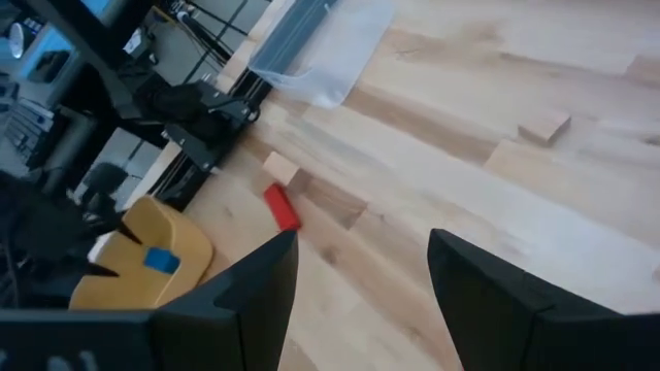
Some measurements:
If the red block at pixel 275,197 were stacked directly on top of the pale wooden block at pixel 541,130, which way would the red block at pixel 275,197 have to shift sideways in the image: left or right? right
Annotating this image, I draw a line starting at the pale wooden block at pixel 541,130 and ending at the gripper. Does it head left or right? left
Suppose you tipped the photo onto its side so its top edge faced right. Which of the pale wooden block at pixel 541,130 or the red block at pixel 275,197 would sit nearer the right edge? the pale wooden block
